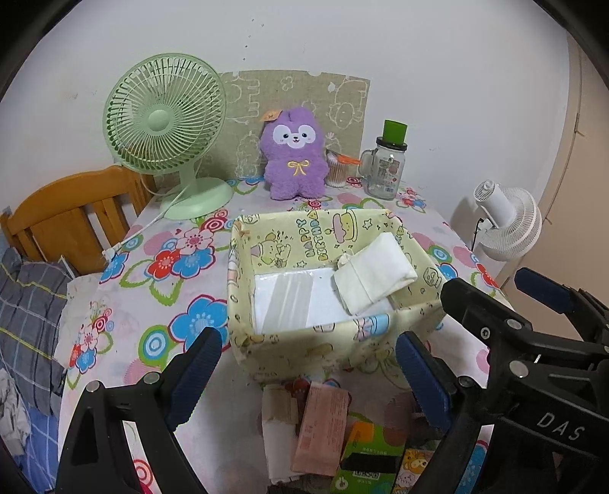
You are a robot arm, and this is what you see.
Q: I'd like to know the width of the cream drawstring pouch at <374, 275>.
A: 9.0 cm
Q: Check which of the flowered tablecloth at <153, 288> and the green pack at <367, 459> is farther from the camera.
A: the flowered tablecloth
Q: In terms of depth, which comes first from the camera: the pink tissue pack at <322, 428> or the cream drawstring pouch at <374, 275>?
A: the pink tissue pack
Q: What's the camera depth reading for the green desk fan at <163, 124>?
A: 25.4 cm
